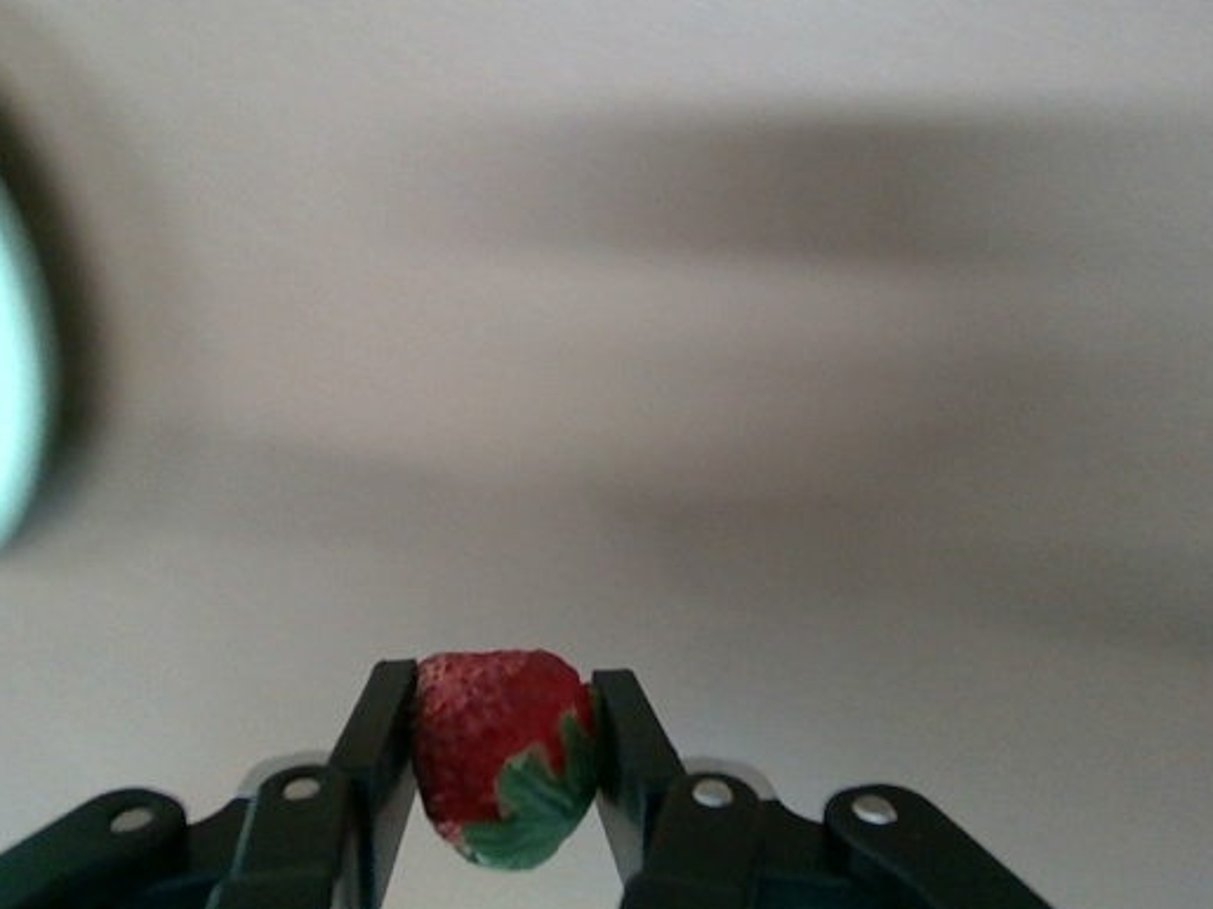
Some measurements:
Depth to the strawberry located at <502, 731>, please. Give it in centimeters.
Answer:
roughly 13.6 centimeters
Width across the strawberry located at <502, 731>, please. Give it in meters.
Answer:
roughly 0.028 meters
